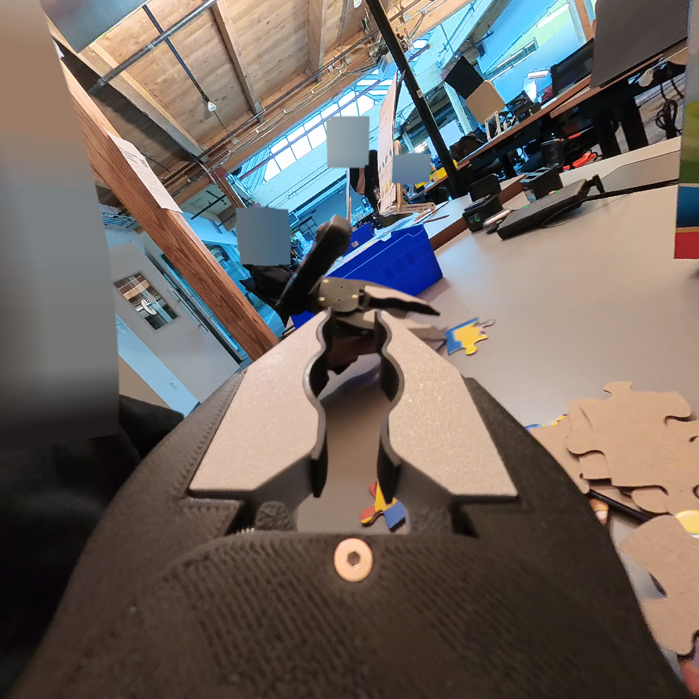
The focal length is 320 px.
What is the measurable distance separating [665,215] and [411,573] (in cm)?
44.9

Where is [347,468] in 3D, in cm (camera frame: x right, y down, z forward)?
(0.0, 10.4, 28.4)

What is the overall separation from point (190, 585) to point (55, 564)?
0.994 feet

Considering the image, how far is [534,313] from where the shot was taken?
309mm

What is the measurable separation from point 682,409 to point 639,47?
33.1 centimetres

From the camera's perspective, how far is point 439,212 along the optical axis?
1.130m

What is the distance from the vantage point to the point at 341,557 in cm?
5.2

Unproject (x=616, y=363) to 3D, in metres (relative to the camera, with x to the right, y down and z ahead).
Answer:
(0.179, 0.009, 0.208)

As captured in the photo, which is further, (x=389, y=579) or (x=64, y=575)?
(x=64, y=575)

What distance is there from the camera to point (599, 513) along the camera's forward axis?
145 mm

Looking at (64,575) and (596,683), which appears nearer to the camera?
(596,683)

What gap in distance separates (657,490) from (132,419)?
0.470m

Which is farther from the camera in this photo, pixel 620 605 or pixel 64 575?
pixel 64 575

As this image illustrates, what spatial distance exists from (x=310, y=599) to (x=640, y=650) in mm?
47

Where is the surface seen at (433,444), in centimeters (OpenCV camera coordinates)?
(2.0, 2.2, 7.4)

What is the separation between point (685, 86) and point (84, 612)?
1.211 feet

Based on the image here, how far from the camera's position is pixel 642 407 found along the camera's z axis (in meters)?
0.166

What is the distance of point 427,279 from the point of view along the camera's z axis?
1.866 feet

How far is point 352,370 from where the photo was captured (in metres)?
0.461

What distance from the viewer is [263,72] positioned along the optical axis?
15.693 ft

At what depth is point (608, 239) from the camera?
0.344 m
